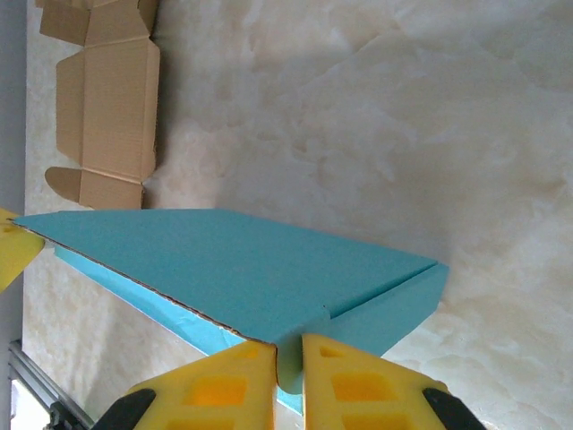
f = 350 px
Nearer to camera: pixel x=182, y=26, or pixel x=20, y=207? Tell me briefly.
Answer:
It looks like pixel x=182, y=26 is nearer.
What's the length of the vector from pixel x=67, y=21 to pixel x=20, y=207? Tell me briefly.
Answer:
0.365 meters
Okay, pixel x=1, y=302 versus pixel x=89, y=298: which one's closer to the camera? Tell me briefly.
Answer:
Should be pixel x=89, y=298.
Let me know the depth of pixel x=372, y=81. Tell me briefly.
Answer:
I'd estimate 0.228 meters.
